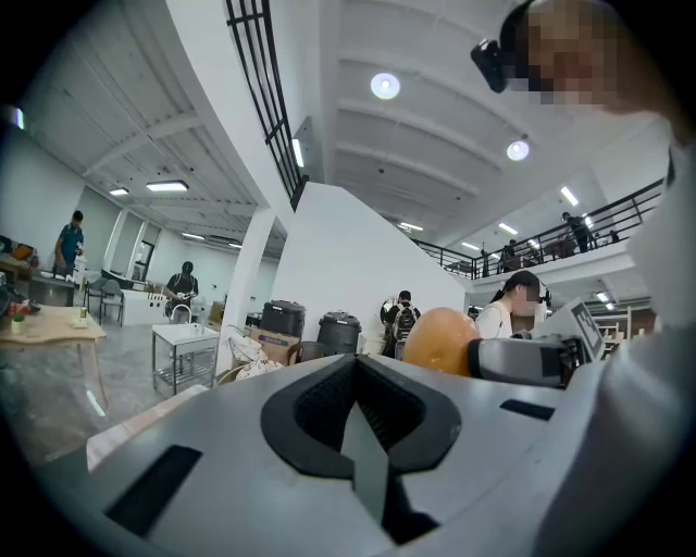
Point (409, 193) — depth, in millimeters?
About 5707 mm

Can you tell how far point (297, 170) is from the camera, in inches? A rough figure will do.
About 114 in

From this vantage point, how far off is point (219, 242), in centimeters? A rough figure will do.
About 472 cm

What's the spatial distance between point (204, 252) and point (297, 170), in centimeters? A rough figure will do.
About 520 cm

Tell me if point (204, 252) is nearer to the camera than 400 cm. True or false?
False

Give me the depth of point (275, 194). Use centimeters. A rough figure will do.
About 208 cm

